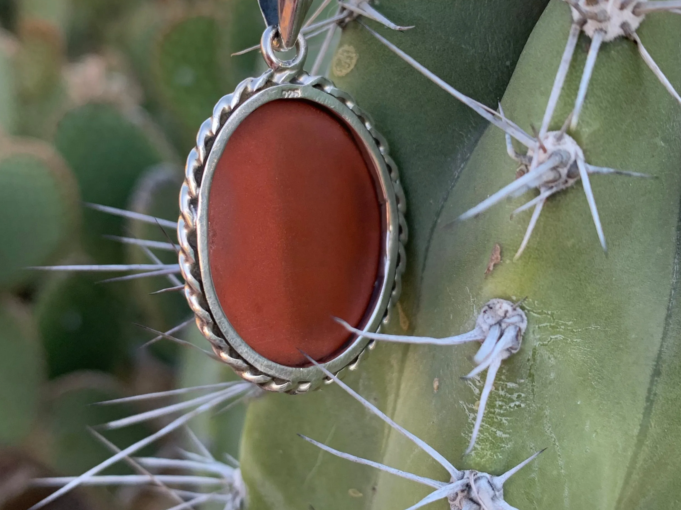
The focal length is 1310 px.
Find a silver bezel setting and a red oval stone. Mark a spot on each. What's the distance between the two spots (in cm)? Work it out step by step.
Silver bezel setting: pixel (198, 226), depth ~ 12.5 cm
Red oval stone: pixel (293, 232), depth ~ 13.1 cm
Gap in the image plane ~ 0.9 cm
Depth gap = 13.1 - 12.5 = 0.6 cm
Distance = sqrt(gap in the image plane**2 + depth gap**2) = sqrt(0.9**2 + 0.6**2) = 1.1 cm
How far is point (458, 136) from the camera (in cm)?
14.1
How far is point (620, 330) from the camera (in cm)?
12.5
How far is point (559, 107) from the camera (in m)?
0.121
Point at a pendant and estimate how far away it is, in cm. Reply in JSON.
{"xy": [289, 204], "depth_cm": 13.0}
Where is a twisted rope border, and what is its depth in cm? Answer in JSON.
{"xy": [192, 205], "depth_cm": 12.6}
